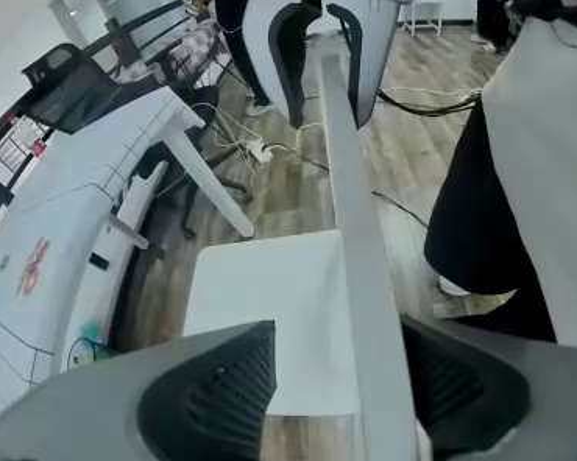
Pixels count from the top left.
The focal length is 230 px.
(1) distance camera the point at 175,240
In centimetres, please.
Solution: That's 132.3 centimeters.
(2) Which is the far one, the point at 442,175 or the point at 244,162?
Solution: Farther: the point at 244,162
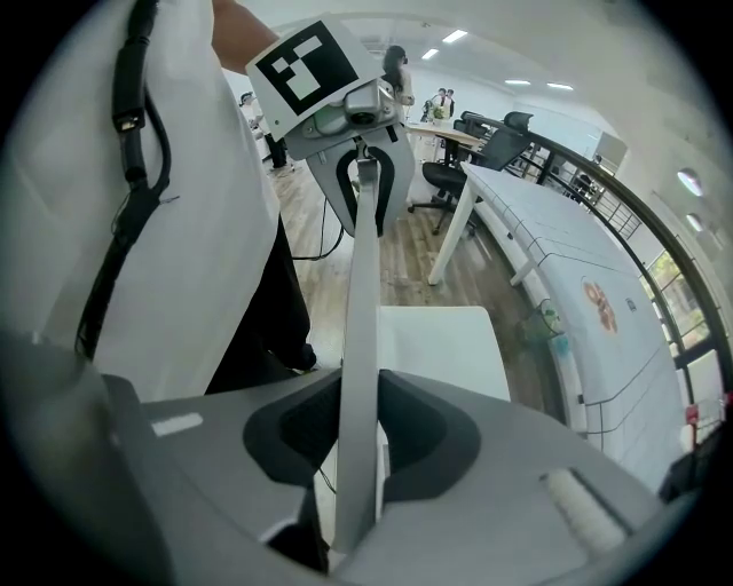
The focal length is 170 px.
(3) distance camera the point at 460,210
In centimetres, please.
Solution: That's 68.0 centimeters.
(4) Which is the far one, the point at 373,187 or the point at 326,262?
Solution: Farther: the point at 326,262
